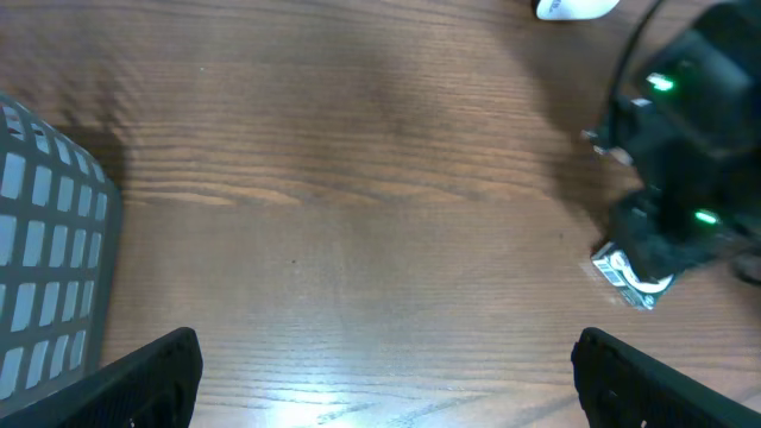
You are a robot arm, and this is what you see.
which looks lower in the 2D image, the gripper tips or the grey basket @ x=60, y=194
the gripper tips
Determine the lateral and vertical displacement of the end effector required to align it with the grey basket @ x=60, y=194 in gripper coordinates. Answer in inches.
left by 8.3 and down by 1.0
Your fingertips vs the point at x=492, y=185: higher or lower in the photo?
lower
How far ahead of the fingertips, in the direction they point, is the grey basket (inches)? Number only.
6.2
